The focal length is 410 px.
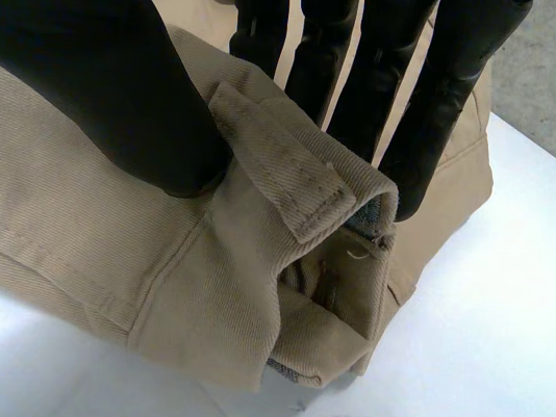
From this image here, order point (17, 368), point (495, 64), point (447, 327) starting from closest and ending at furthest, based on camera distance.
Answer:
1. point (17, 368)
2. point (447, 327)
3. point (495, 64)

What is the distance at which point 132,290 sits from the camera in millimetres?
119

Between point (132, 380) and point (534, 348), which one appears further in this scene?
point (534, 348)

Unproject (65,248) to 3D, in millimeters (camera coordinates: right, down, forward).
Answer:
(-63, 12, 119)

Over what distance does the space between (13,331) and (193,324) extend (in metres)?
0.05

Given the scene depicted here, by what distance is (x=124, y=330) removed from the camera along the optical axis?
0.403 ft

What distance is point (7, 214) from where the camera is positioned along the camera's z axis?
0.12 m

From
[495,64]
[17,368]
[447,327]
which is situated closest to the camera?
[17,368]

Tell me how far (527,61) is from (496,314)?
1.360 feet

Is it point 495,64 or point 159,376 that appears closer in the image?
point 159,376

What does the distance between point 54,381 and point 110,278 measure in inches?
1.24

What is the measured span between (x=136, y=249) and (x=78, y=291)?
0.02 m

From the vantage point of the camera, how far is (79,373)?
11.6 centimetres

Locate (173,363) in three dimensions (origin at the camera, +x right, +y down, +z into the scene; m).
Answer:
(-0.031, 0.046, 0.120)

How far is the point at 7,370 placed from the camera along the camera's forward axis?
4.28 inches

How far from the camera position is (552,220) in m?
0.35

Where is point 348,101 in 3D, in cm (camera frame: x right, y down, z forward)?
(2.2, -3.3, 12.9)

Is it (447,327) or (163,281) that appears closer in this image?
(163,281)

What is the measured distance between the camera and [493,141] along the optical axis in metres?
0.44

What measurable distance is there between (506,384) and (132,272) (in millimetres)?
172

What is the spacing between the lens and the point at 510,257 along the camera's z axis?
27.1cm

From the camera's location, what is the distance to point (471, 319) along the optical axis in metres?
0.21
